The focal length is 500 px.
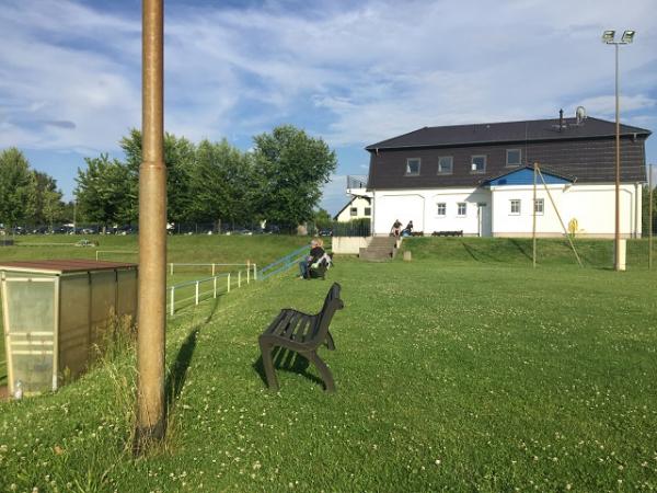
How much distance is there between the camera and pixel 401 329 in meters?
7.87

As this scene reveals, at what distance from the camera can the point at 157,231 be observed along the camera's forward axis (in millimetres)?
3584

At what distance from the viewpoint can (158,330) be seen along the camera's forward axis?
3.64 m

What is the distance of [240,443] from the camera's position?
3.89 m

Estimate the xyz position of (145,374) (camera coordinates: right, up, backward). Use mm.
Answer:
(-1334, -928, -3633)

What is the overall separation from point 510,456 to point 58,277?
18.8 ft

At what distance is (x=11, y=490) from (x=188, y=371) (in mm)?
2371

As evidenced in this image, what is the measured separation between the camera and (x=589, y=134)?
124 feet

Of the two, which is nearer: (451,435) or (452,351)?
(451,435)

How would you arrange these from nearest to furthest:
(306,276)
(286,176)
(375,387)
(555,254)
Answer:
(375,387) → (306,276) → (555,254) → (286,176)

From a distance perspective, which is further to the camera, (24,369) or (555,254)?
(555,254)

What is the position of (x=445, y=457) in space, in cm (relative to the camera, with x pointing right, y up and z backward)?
(85, -153, -362)

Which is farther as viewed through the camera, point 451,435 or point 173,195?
point 173,195

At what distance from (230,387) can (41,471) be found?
1903mm

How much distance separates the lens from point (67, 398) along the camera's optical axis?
512 centimetres

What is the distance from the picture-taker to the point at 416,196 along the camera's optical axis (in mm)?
41750

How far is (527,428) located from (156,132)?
12.1ft

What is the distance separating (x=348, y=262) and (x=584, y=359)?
21.8 meters

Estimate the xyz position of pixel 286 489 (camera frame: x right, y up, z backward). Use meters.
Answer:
(-0.27, -1.58, -3.25)

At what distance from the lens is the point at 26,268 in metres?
6.53

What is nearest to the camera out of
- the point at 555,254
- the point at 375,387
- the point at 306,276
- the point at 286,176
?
the point at 375,387

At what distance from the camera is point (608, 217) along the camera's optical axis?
3678cm

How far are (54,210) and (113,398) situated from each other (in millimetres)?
82470
